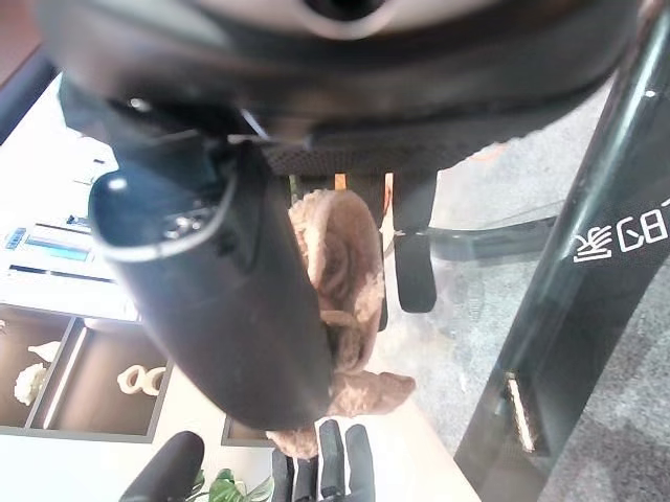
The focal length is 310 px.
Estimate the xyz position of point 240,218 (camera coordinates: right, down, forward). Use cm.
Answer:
(-1.6, -0.7, 5.4)

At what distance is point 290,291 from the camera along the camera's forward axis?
2.71 inches

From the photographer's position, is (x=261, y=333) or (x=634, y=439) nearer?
(x=261, y=333)

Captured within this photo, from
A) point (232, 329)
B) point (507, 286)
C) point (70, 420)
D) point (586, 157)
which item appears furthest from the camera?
point (70, 420)

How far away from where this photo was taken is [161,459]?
0.457 ft

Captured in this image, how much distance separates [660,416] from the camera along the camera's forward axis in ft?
0.614

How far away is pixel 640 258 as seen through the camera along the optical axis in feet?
0.673

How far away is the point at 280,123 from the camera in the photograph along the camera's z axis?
5.4 centimetres

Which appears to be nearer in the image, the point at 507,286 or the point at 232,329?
the point at 232,329

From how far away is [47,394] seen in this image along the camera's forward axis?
126.8 centimetres

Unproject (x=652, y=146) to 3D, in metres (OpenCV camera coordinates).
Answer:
(0.212, -0.076, 0.205)

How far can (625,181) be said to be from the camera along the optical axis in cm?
21.6

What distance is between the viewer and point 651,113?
0.208m

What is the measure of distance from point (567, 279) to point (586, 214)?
0.051 m

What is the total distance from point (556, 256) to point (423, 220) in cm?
19.0

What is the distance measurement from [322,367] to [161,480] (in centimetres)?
10.1

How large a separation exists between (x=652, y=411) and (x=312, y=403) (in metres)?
0.237
